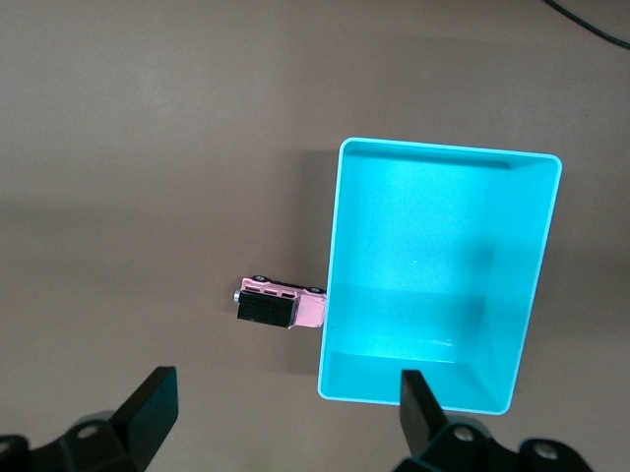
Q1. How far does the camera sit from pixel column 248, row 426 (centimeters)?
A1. ~60 cm

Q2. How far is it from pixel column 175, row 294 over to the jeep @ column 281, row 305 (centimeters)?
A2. ~17 cm

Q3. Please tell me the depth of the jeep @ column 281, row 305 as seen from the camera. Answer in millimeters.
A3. ~510 mm

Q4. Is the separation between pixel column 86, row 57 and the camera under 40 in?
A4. yes

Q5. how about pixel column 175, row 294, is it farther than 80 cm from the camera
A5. no

